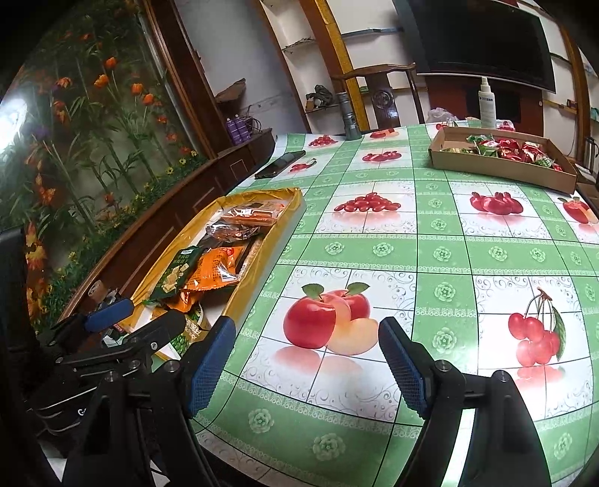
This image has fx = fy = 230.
Q1. Assess if pixel (125, 157) is at a larger distance from the camera than pixel (220, 410). (Y/N)
A1. Y

Q2. For pixel (403, 444) and pixel (243, 281), whose distance to the camera is larger? Reply in plain English.
A2. Pixel (243, 281) is the farther one.

Q3. Please tell me the depth of pixel (350, 388) as seen from the camera. No need to be exact. Reply in plain English.
A3. Maybe 15 cm.

Q4. Given 400 cm, is pixel (273, 106) nearer the camera than that? (Y/N)
A4. Y

Q5. Where along the depth axis is pixel (190, 178), counting from the camera? No need to be exact. Reply in plain English.
A5. About 117 cm.

